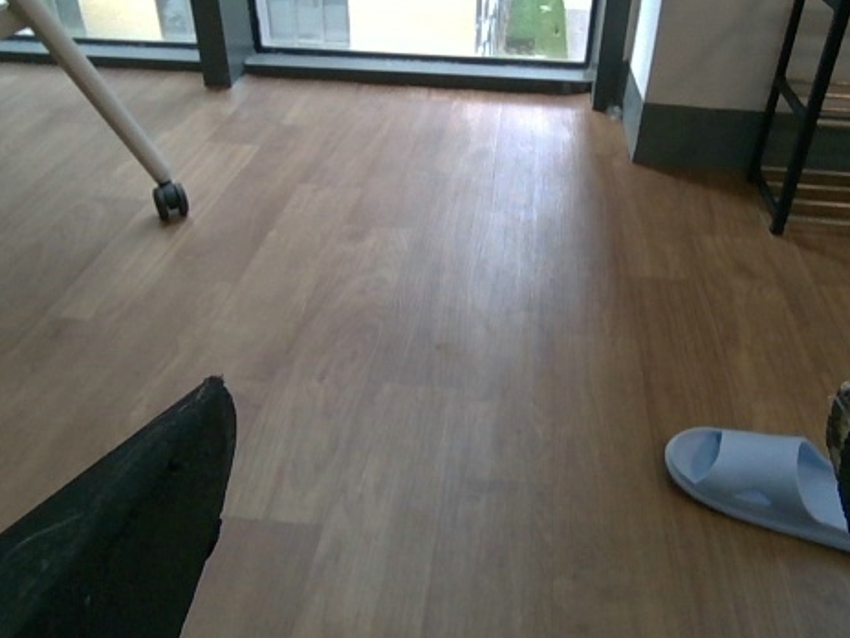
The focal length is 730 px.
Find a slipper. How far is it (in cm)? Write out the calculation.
Position in the image: (762, 477)
Edges: (752, 523), (779, 435)
Size in pixels = √((779 - 752)² + (523 - 435)²) = 92 px
Real size ≈ 8.1 cm
Depth = focal length × real size / size in pixels = 730 × 8.1 / 92 = 64.3 cm
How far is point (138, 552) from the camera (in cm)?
7.5
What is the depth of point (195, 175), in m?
1.27
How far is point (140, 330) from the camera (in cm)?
90.1
